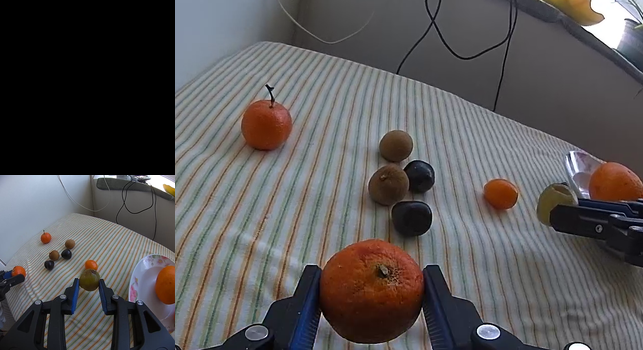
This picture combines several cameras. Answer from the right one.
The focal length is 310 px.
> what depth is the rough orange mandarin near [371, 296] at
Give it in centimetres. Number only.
9
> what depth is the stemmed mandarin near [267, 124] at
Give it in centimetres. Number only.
20
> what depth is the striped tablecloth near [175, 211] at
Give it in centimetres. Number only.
15
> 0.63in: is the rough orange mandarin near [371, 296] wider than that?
Yes
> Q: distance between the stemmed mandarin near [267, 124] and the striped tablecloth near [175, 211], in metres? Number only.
0.09
